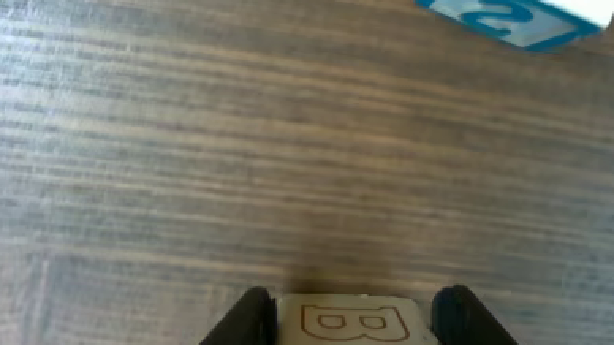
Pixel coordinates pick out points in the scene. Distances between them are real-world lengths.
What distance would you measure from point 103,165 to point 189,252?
0.025 m

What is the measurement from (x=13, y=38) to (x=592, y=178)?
127 millimetres

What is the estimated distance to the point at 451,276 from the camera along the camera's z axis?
0.112 metres

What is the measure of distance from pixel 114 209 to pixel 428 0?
77 millimetres

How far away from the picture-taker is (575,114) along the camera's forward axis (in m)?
0.110

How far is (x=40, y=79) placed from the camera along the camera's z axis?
0.108m

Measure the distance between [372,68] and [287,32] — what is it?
0.065 feet

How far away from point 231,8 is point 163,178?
1.49 inches

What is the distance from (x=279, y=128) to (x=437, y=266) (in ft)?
0.150

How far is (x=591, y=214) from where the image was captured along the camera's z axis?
111 millimetres

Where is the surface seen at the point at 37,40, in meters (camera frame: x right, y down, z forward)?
(-0.054, -0.027, 0.107)

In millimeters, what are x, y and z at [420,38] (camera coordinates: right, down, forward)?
(25, -29, 108)

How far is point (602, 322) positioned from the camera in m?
0.113

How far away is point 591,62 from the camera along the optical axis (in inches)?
4.28

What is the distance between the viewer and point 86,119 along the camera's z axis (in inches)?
4.29

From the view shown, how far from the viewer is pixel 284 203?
0.363 feet

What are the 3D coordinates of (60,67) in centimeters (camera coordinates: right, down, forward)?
(-5.0, -2.2, 10.8)

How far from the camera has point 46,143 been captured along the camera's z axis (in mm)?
109
